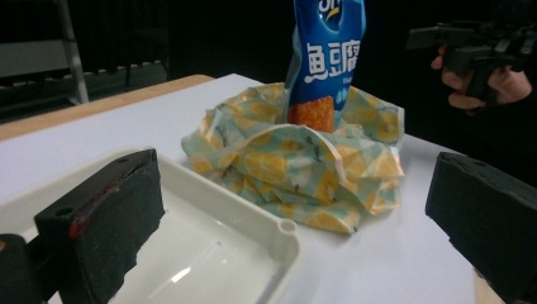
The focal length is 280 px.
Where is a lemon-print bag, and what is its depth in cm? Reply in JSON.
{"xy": [318, 176], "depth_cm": 26.1}
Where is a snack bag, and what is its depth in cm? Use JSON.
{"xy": [331, 19], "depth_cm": 28.8}
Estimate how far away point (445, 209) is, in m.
0.081
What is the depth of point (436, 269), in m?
0.255
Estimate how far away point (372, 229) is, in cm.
28.9
